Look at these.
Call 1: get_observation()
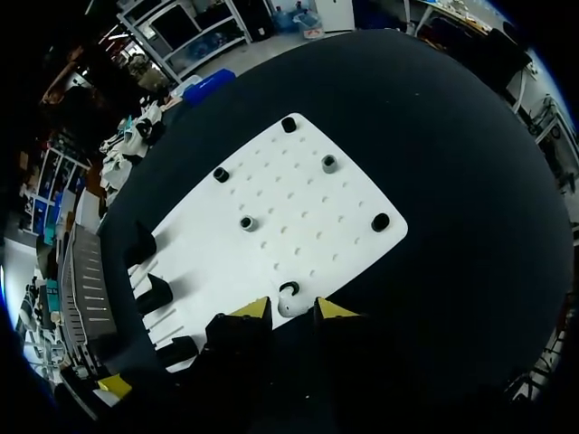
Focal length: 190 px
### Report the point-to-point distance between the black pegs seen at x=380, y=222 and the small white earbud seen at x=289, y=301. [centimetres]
approx 8.5cm

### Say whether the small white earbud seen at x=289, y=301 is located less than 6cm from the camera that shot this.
nope

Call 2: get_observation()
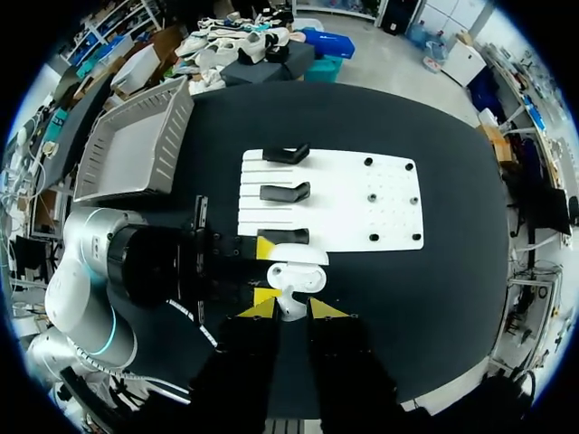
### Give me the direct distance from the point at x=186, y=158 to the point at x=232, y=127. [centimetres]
About 10.6cm apart.

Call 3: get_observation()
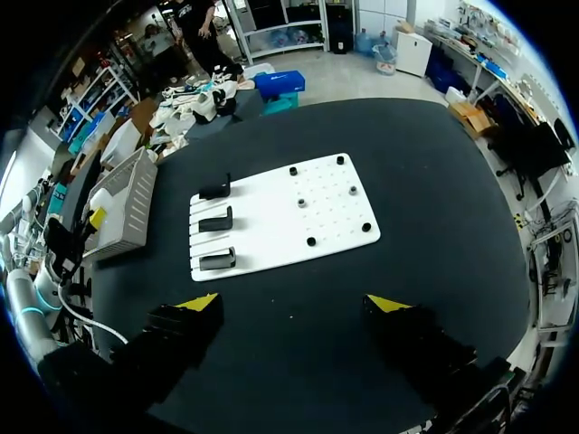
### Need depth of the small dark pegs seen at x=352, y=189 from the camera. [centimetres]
Its depth is about 27.4cm.

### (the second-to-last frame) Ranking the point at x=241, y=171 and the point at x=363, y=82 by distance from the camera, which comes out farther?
It would be the point at x=363, y=82.

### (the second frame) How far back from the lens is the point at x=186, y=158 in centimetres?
The camera is 30.0cm from the point at x=186, y=158.

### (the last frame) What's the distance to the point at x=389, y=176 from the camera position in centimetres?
That's 28.8cm.

